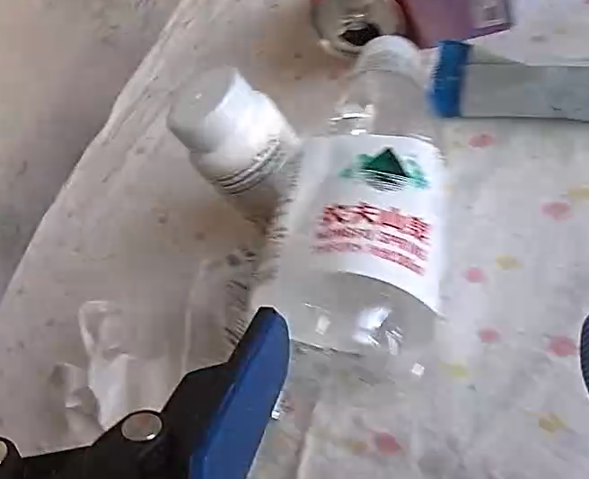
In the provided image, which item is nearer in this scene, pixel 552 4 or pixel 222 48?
pixel 552 4

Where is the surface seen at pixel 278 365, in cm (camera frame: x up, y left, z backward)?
(-2.6, 0.4, -11.4)

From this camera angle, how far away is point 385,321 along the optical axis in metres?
0.185

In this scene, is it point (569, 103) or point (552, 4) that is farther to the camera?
point (552, 4)

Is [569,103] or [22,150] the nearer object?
[569,103]

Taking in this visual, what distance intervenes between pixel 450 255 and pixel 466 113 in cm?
7.5

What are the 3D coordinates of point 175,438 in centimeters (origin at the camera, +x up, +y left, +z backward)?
(-3.2, 2.0, -8.4)

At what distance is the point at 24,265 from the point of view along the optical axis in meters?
0.429

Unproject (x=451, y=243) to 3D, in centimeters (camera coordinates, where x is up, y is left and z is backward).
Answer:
(-0.2, -6.6, -22.7)

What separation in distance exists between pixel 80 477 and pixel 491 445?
0.144m

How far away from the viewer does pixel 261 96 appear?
0.240 metres

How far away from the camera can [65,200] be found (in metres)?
0.444

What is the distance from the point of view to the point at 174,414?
0.293 feet

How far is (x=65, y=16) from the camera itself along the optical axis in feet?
3.119

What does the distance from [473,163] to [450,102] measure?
0.035m

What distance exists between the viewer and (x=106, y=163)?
1.429ft

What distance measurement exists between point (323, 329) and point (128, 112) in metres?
0.347

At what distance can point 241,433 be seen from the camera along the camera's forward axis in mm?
93

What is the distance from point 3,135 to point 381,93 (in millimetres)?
854

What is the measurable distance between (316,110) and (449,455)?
0.702 ft

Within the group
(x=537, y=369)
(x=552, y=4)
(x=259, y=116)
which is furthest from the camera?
(x=552, y=4)

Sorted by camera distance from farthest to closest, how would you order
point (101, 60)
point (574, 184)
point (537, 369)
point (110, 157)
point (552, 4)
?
point (101, 60)
point (110, 157)
point (552, 4)
point (574, 184)
point (537, 369)

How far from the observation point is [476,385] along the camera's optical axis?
0.621 feet
